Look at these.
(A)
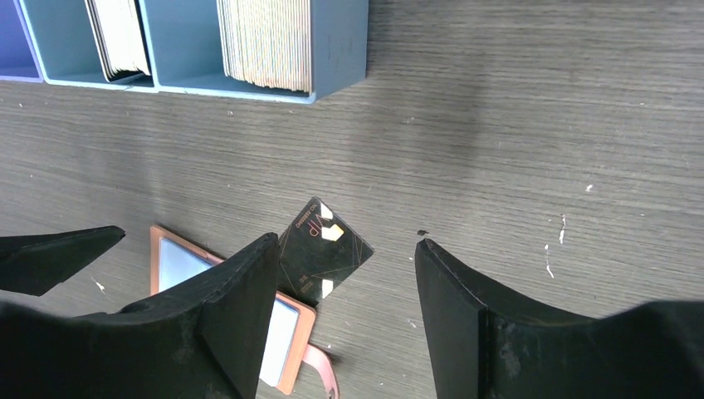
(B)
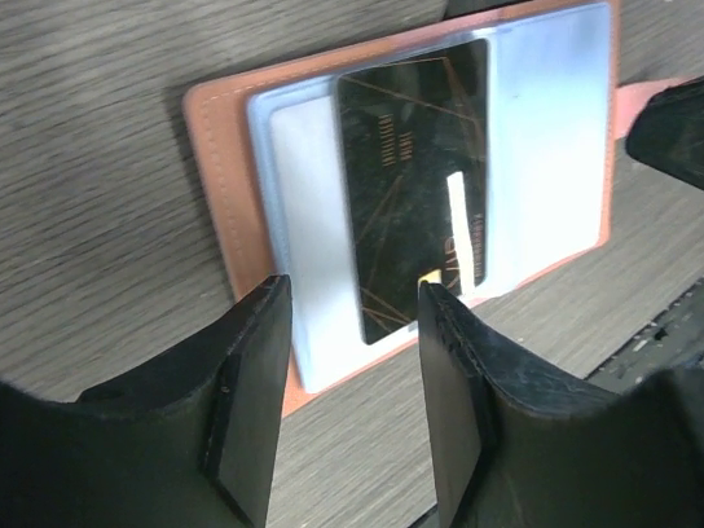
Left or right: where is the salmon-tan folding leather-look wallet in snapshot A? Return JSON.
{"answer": "left"}
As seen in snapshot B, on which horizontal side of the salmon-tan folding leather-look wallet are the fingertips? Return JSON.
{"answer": "right"}
